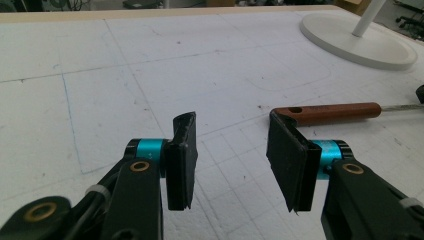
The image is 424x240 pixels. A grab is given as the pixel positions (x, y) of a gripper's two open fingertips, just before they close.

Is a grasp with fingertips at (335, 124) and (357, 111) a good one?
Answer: No

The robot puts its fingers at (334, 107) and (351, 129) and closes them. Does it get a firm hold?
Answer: Yes

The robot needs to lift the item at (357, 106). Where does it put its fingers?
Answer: [[312, 100], [356, 138]]

